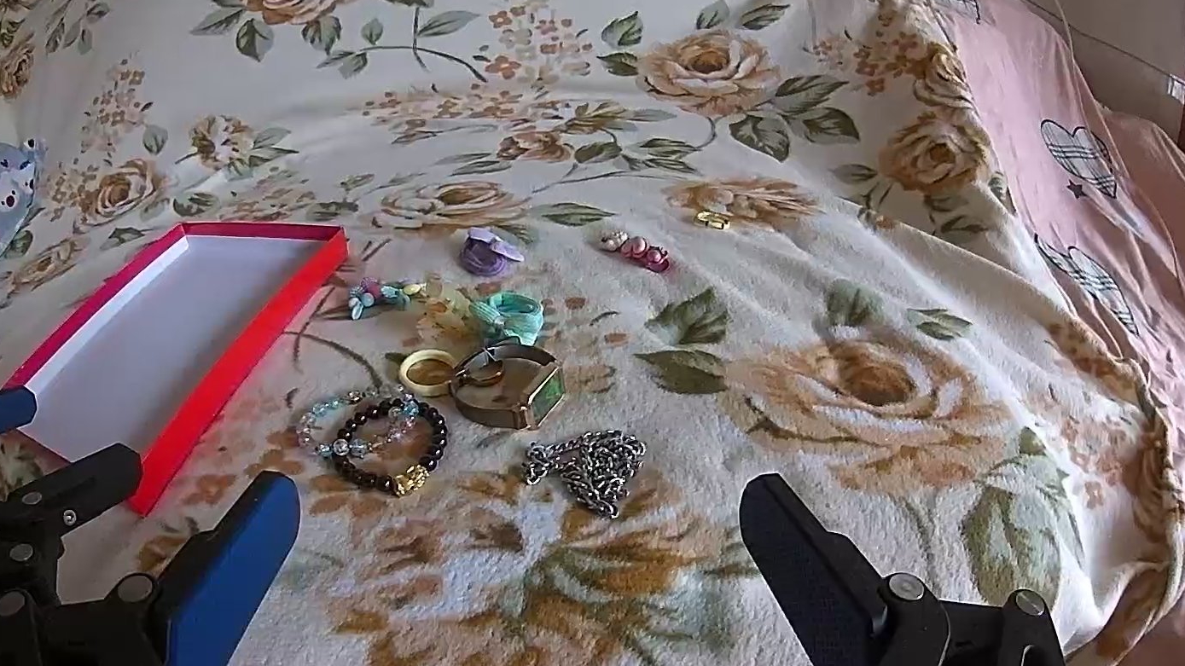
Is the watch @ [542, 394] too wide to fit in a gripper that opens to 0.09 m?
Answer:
no
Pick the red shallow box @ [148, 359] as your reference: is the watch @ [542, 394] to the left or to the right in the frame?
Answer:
right
